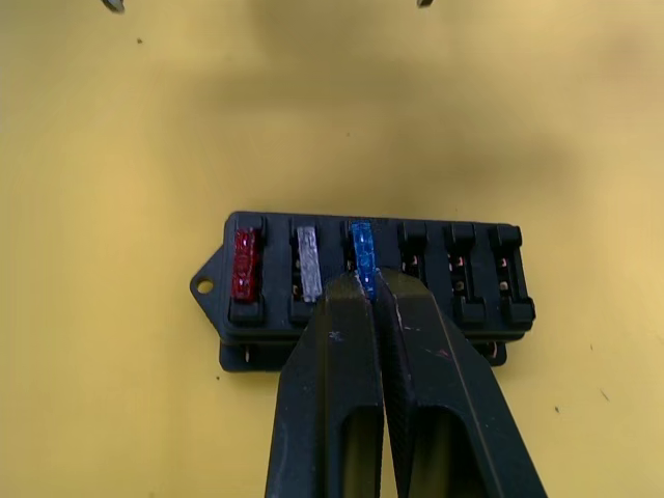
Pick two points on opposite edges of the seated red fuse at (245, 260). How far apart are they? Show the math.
True size ≈ 2.0 cm
Edges: (244, 302), (246, 230)
Apparent size = sqrt((246 - 244)^2 + (302 - 230)^2) = 72 px
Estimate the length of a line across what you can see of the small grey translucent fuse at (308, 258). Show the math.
True size ≈ 2.1 cm
Edges: (305, 226), (313, 301)
Apparent size = sqrt((313 - 305)^2 + (301 - 226)^2) = 75 px
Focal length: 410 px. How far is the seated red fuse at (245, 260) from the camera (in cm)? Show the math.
Depth = focal length * true size / apparent size = 410 * 2.0 / 72 = 11.4 cm
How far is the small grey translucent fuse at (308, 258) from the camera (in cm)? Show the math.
Depth = focal length * true size / apparent size = 410 * 2.1 / 75 = 11.5 cm
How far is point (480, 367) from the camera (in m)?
0.065
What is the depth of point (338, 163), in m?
0.144
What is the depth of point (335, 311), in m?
0.073
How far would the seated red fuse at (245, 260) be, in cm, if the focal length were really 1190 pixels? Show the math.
Depth = focal length * true size / apparent size = 1190 * 2.0 / 72 = 33.1 cm
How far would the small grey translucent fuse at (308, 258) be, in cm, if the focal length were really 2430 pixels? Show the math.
Depth = focal length * true size / apparent size = 2430 * 2.1 / 75 = 68.0 cm
